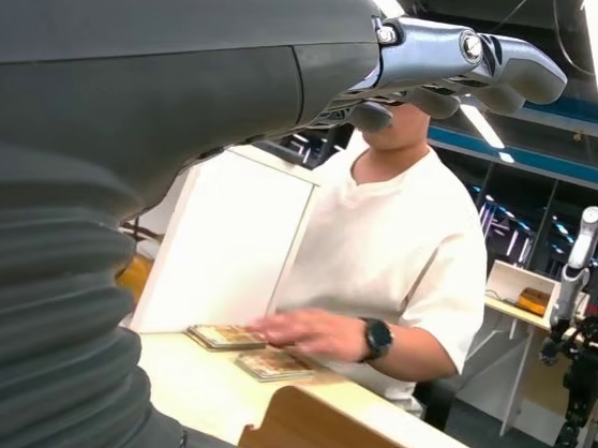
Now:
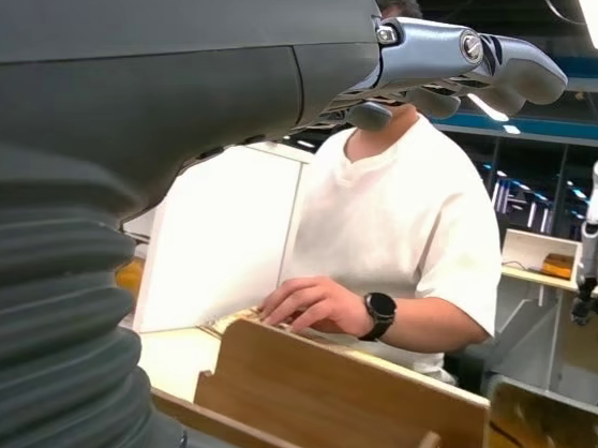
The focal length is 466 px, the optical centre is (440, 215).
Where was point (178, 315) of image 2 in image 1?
[177, 317]
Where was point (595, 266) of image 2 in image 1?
[570, 309]
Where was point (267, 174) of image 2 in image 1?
[281, 192]
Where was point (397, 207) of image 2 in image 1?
[395, 235]
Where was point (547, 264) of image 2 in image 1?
[522, 297]
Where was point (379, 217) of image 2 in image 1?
[377, 242]
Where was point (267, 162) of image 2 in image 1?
[282, 180]
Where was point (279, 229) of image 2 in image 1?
[283, 245]
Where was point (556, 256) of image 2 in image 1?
[533, 291]
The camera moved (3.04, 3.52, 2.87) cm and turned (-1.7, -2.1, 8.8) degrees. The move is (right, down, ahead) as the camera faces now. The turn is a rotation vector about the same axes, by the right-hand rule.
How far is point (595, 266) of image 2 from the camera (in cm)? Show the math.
Match in image 1: (570, 309)
Lens distortion: small
Without the rotation = (570, 309) rotated by (1.7, 2.1, -8.8) degrees = (600, 273)
Parallax in y = 273 - 266 = 7 px, too small to triangulate
Depth ~ 207.4 cm
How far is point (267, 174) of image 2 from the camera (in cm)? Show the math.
Match in image 1: (281, 192)
Lens distortion: small
Without the rotation = (281, 192) rotated by (1.7, 2.1, -8.8) degrees = (297, 202)
Parallax in x = 297 - 267 = 30 px
Pixels from centre = 297 - 440 = -143 px
Depth = (focal length * move right - pixels from centre * move ahead) / parallax = (466 * 3.04 - (-143) * 2.87) / 30 = (1416.64 - (-410.41)) / 30 = 1827.05 / 30 = 60.9 cm
